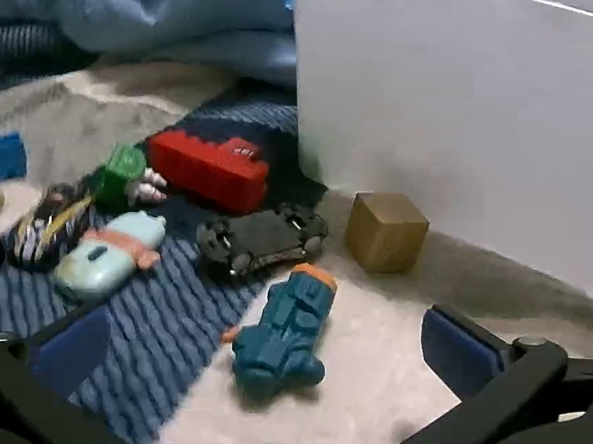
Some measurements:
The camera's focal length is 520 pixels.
If this picture were projected onto a screen, which side would the tan cube @ 387,230 be on for the audience in front: right or left? Answer: right
Is the part of the white plastic bin @ 557,124 lost if only the right half of the frame is kept? Answer: no
